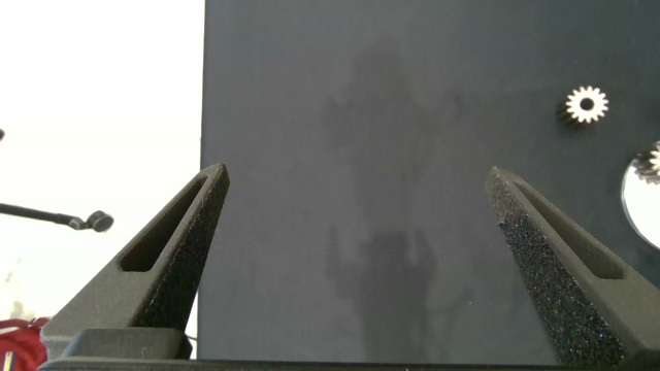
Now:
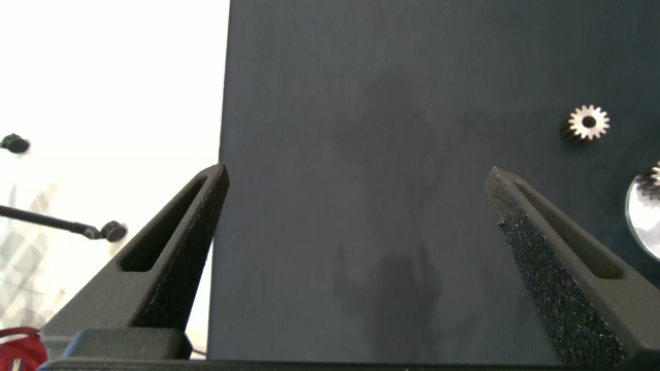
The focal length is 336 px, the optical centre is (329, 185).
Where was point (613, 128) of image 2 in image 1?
[611, 110]
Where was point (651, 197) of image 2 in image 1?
[648, 181]
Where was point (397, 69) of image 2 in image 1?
[387, 50]
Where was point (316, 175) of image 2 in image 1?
[303, 165]
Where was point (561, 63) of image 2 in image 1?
[558, 41]
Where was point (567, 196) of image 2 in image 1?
[563, 181]
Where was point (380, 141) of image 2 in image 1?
[369, 128]
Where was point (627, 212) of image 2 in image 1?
[623, 197]
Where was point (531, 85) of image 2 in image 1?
[527, 65]
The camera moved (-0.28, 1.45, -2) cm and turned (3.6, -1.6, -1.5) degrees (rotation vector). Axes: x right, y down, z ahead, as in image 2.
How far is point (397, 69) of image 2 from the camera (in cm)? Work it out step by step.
In image 1: (387, 50)
Lens distortion: small
Without the rotation = (387, 50) rotated by (-3.6, 1.6, 1.5) degrees = (398, 75)
Disparity in y = 75 - 69 = 6 px, too small to triangulate
Depth by eye ≈ 47.4 cm
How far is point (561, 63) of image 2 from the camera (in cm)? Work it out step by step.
In image 1: (558, 41)
Lens distortion: small
Without the rotation = (558, 41) rotated by (-3.6, 1.6, 1.5) degrees = (570, 69)
Disparity in x = 570 - 561 = 9 px, too small to triangulate
Depth by eye ≈ 43.3 cm
